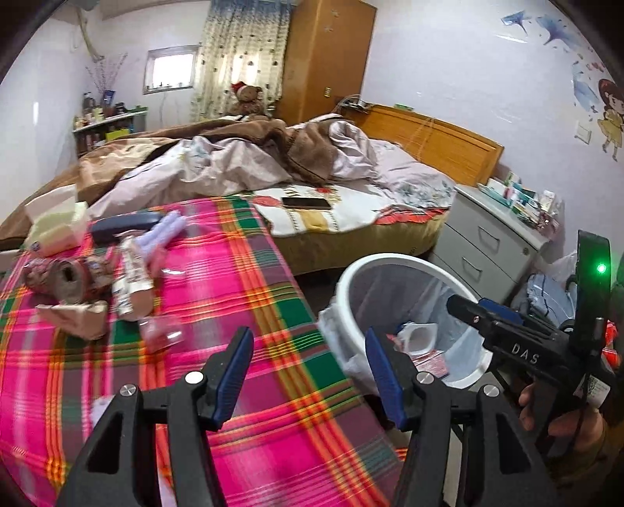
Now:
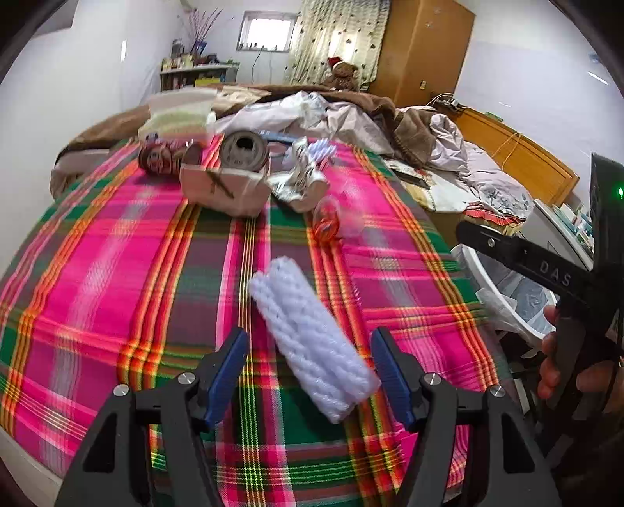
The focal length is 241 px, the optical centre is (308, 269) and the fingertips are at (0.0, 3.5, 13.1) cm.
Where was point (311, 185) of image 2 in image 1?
[132, 298]
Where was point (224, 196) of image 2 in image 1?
[71, 326]
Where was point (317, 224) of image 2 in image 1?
[145, 338]
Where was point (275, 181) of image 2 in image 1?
[118, 287]
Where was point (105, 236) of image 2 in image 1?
[16, 368]
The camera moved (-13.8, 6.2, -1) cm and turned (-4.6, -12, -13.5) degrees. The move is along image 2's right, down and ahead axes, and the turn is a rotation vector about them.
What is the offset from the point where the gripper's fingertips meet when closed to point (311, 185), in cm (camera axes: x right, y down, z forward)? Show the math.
In image 1: (132, 298)
Lens distortion: too large to triangulate
Depth ≈ 23.7 cm
Right of the camera ≈ 0.3 cm
Down from the camera ≈ -8.6 cm
From the fingertips = (right, down, depth) − fingertips = (0.3, -8.6, 23.7) − (0.0, 3.5, 13.1) = (0.3, -12.1, 10.6) cm
Between the fingers? no
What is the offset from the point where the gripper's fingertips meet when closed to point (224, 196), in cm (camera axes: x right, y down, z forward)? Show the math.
In image 1: (71, 326)
Lens distortion: too large to triangulate
Depth ≈ 21.9 cm
Right of the camera ≈ -8.3 cm
Down from the camera ≈ -7.2 cm
From the fingertips = (right, down, depth) − fingertips = (-8.3, -7.2, 21.9) − (0.0, 3.5, 13.1) = (-8.3, -10.7, 8.8) cm
Between the fingers? no
